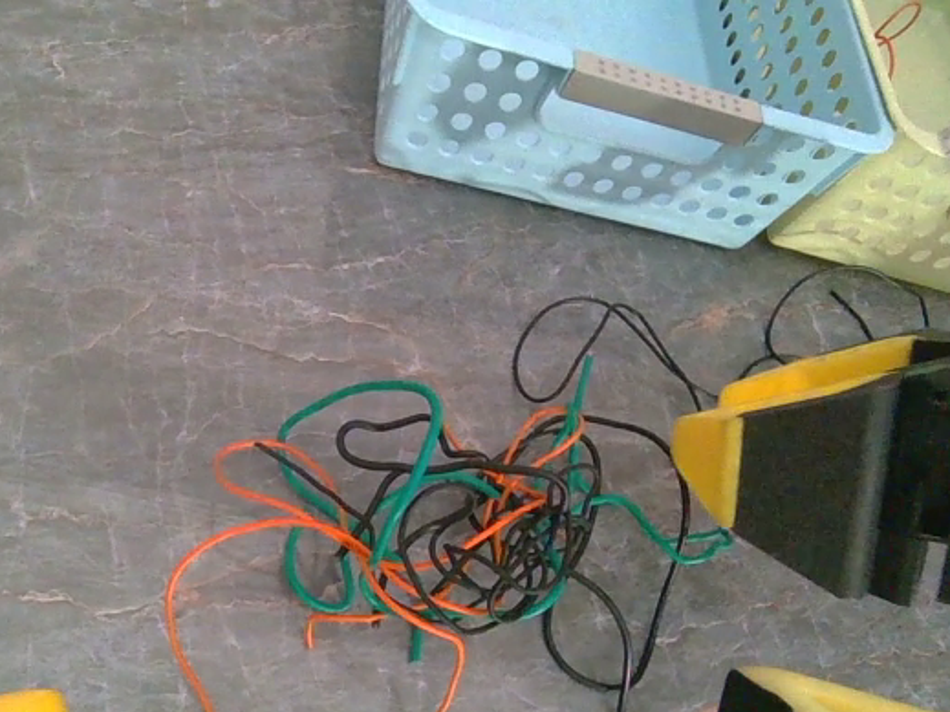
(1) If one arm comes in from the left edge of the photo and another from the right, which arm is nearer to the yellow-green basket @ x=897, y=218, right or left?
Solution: right
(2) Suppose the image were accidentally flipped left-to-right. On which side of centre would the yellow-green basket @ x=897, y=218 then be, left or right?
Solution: left
